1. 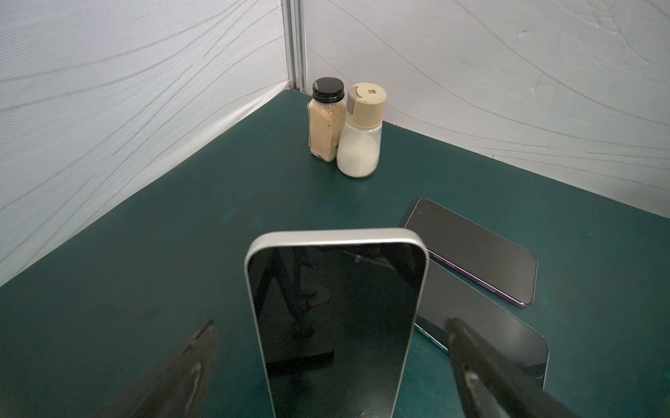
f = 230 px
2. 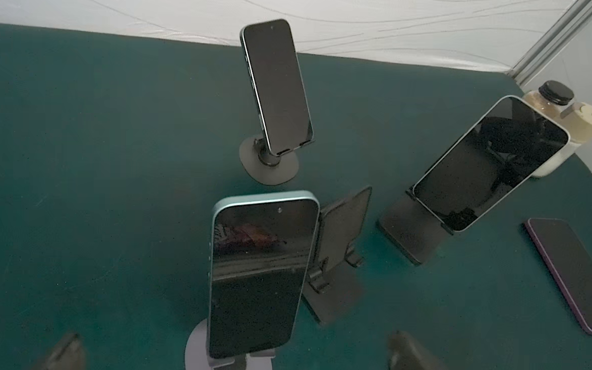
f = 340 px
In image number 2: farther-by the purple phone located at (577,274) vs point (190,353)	8.5 in.
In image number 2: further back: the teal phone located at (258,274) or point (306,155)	Point (306,155).
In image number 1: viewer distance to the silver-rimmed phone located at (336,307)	3.9 in.
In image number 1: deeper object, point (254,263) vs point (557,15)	Point (557,15).
